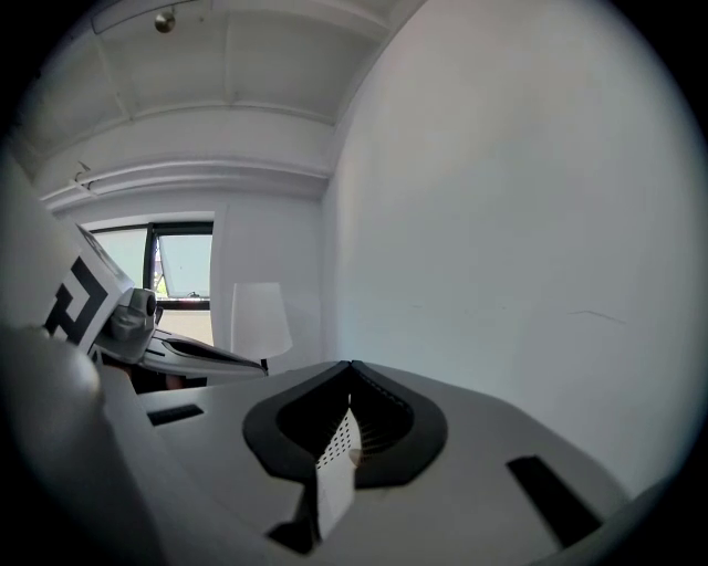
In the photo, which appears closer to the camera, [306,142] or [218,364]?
[218,364]

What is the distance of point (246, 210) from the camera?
137.4cm

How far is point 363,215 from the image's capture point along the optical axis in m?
0.82

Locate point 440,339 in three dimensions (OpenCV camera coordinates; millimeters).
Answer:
(239, 164, 418)

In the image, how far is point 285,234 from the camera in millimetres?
1529

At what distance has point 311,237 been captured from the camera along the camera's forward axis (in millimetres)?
1630

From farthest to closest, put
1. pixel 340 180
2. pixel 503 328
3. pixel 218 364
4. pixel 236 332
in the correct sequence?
pixel 340 180, pixel 236 332, pixel 503 328, pixel 218 364

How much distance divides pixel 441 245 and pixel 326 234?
115.7 centimetres

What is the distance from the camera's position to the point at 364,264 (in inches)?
32.13

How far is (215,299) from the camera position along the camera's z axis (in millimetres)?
1242

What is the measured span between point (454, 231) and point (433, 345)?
32.1cm

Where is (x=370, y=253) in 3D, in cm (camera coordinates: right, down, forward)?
(7.2, -12.6, 76.6)

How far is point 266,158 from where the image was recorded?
1.01 meters

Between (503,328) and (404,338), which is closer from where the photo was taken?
(503,328)

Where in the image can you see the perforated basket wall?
[331,453]

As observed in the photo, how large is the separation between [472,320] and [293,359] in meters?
1.61

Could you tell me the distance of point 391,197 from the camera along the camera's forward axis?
60.9 cm

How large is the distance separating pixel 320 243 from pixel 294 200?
0.53 m

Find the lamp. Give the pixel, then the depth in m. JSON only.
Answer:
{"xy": [260, 320], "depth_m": 0.352}
